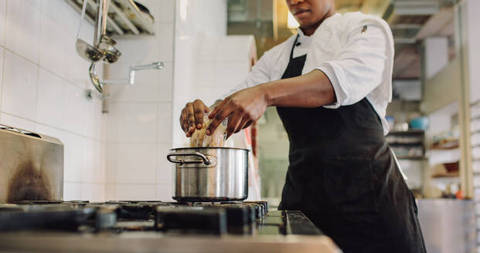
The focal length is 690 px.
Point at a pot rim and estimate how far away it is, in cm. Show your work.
Pixel: (207, 148)
Endpoints: (170, 149), (249, 150)
Apparent size = sqrt((249 - 170)^2 + (150 - 149)^2) = 79 px
Physical size ≈ 21.0 cm
Distance = focal length * physical size / apparent size = 690 * 21.0 / 79 = 183.4 cm
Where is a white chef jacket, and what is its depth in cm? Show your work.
Pixel: (338, 60)
Endpoints: (260, 59), (393, 62)
Apparent size = sqrt((393 - 260)^2 + (62 - 59)^2) = 133 px
Physical size ≈ 40.9 cm
Distance = focal length * physical size / apparent size = 690 * 40.9 / 133 = 212.2 cm
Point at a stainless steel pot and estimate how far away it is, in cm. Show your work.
Pixel: (209, 173)
Endpoints: (173, 172), (247, 175)
Apparent size = sqrt((247 - 173)^2 + (175 - 172)^2) = 74 px
Physical size ≈ 19.3 cm
Distance = focal length * physical size / apparent size = 690 * 19.3 / 74 = 180.0 cm
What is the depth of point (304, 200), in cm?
214.2
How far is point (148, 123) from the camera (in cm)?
295.5
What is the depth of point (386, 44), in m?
2.13
